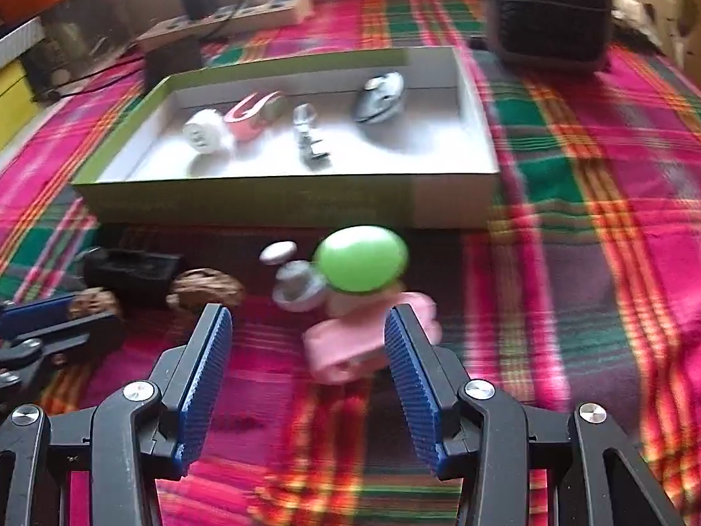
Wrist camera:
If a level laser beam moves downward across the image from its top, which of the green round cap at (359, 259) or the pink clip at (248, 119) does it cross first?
the pink clip
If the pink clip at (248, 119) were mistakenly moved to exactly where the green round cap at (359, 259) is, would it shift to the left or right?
right
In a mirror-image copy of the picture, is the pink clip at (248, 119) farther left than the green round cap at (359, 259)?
no
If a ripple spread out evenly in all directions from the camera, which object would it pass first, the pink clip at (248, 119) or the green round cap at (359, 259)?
the green round cap
